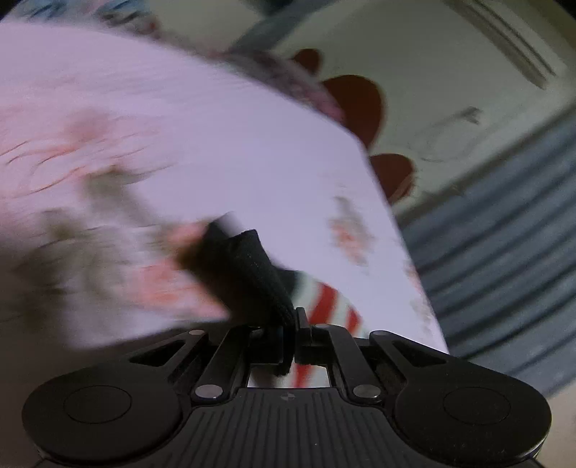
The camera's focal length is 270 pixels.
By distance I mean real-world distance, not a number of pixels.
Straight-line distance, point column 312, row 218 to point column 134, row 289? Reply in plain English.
Close to 204 millimeters.
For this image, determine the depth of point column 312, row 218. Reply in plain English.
Looks like 280 millimeters.
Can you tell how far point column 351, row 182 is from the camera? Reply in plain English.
I'd say 455 millimeters.
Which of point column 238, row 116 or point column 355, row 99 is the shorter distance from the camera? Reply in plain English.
Point column 238, row 116 is closer to the camera.
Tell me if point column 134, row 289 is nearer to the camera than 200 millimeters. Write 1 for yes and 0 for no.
1
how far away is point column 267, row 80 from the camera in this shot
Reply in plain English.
Roughly 1101 millimeters from the viewpoint.
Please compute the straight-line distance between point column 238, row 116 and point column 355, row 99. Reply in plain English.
1615 millimeters
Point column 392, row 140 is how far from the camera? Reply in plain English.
Looks like 1489 millimeters.
